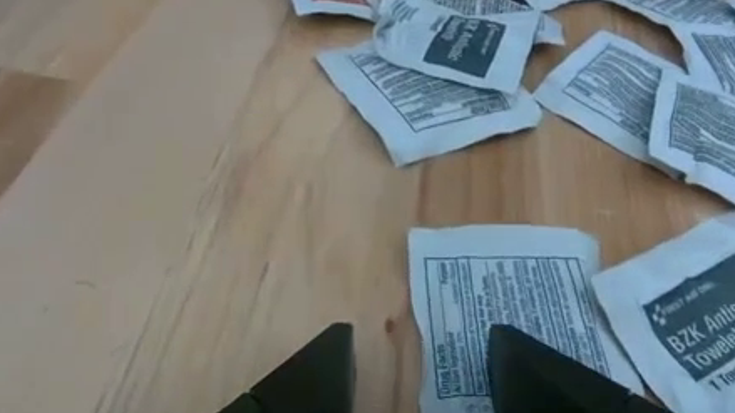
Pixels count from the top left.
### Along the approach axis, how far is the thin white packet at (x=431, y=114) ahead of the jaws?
Moving straight along its axis, the tool tip reaches the level of the thin white packet at (x=431, y=114) after 6.3 centimetres.

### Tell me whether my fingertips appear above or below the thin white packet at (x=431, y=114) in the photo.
The fingertips appear below the thin white packet at (x=431, y=114) in the photo.

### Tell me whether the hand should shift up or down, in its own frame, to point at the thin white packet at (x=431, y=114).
In the gripper's own frame, the vertical direction toward the thin white packet at (x=431, y=114) is up.

